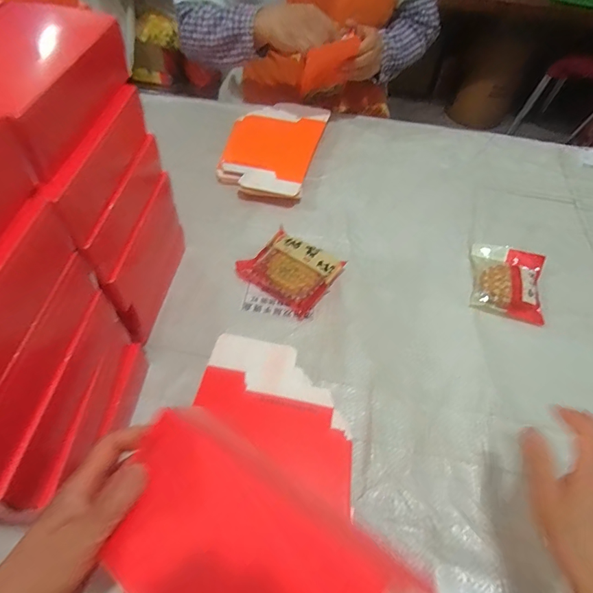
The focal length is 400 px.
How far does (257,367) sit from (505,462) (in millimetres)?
285

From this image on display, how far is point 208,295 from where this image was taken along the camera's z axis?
0.547 m

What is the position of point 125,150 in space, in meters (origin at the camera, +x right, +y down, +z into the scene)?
(-0.160, -0.136, 0.371)

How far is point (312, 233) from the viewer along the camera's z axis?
63.6 cm

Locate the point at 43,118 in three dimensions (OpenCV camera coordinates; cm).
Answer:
(-17.5, -12.4, 27.5)

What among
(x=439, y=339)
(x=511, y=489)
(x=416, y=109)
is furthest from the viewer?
(x=416, y=109)

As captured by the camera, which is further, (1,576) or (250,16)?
(250,16)

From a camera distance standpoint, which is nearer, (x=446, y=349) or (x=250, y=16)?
(x=446, y=349)

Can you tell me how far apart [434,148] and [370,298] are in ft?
1.425

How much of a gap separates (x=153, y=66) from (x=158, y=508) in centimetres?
257.9

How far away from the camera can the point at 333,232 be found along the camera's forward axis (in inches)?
25.26

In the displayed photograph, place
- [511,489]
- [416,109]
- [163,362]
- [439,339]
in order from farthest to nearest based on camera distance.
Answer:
1. [416,109]
2. [439,339]
3. [163,362]
4. [511,489]

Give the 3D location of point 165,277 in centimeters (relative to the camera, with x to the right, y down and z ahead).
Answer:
(-16.5, -2.4, 49.6)

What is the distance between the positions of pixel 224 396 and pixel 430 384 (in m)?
0.248

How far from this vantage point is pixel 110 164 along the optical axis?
34.5cm

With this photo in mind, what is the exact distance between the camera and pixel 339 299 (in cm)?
55.7

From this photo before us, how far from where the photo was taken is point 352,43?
68.2cm

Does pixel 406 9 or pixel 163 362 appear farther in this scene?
pixel 406 9

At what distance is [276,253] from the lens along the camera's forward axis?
558 millimetres

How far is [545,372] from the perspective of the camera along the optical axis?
1.641 feet

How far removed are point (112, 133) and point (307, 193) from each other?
402mm

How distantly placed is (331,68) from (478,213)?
1.217 feet

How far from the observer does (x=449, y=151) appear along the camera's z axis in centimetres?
80.8
